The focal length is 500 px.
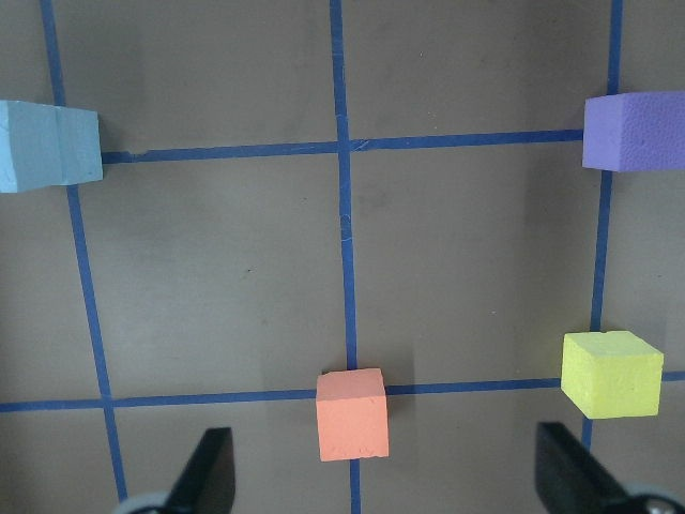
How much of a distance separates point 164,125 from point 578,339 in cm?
42.4

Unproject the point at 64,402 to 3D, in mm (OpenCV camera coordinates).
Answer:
(-279, 145, 495)

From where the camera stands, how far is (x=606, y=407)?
1.416 ft

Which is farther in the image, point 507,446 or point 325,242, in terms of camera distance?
point 507,446

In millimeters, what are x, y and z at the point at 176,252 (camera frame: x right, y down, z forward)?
(-157, -5, 462)

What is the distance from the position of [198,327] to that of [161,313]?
0.123 feet

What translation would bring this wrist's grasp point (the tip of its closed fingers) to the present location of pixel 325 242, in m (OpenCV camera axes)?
(-0.029, -0.071, 0.301)

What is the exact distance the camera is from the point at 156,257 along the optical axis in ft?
1.52

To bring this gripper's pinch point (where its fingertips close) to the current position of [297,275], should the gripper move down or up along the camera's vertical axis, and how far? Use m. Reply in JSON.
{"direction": "up", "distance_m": 0.040}

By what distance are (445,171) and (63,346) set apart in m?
0.40

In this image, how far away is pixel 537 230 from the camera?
1.507ft

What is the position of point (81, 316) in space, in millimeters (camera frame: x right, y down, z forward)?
(-251, 57, 476)

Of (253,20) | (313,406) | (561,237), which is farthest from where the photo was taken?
(313,406)

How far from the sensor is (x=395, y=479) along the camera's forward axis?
20.24 inches

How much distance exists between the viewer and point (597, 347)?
1.460 feet

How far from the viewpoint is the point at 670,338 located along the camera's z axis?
48.3 centimetres

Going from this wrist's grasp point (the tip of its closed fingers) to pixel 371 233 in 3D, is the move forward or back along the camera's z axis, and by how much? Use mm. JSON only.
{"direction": "forward", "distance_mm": 299}

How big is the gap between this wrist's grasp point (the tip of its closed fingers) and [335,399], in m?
0.28

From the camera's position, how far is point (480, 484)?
1.693 ft

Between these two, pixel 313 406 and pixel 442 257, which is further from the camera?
pixel 313 406

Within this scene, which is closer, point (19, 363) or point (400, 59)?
point (400, 59)

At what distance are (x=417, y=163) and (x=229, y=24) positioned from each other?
0.655ft

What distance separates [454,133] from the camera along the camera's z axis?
1.444ft

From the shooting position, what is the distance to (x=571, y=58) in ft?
1.40

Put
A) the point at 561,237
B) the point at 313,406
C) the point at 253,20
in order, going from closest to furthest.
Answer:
the point at 253,20 → the point at 561,237 → the point at 313,406

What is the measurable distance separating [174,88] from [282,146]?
4.08 inches

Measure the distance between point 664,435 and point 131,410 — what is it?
21.30 inches
